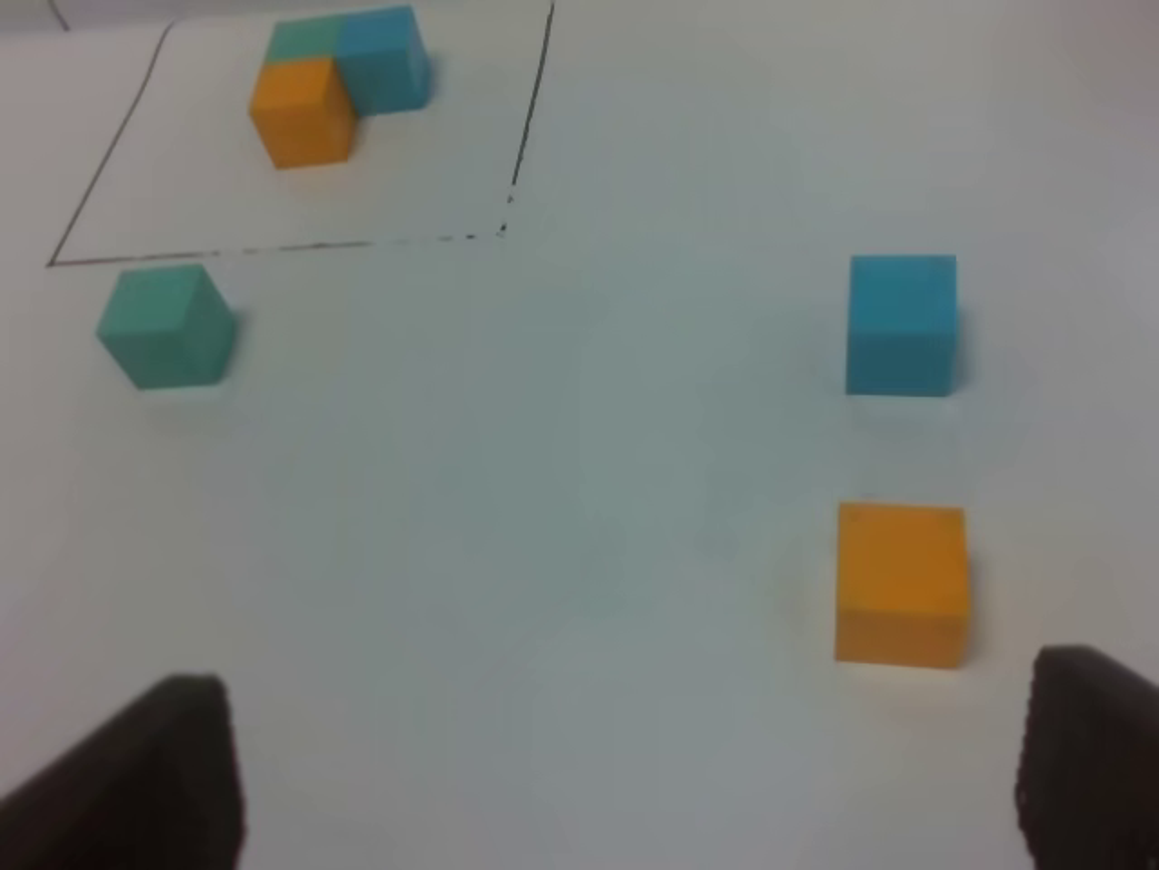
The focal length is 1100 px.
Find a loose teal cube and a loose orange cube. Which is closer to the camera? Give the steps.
Loose teal cube: pixel (165, 325), depth ≈ 47.5 cm
Loose orange cube: pixel (900, 582), depth ≈ 35.4 cm
Depths: 35.4 < 47.5
Answer: loose orange cube
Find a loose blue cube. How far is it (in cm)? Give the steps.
Position in the image: (900, 325)
Endpoints: (901, 256), (901, 396)
Size in the image = 396 - 256 = 140 px
Real size ≈ 5.5 cm
Depth = focal length · real size / size in the image = 1100 · 5.5 / 140 = 43.2 cm
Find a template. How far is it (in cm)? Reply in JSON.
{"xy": [335, 84], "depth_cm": 57.8}
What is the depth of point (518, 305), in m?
0.506
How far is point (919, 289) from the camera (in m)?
0.425
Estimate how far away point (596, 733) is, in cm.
37.4
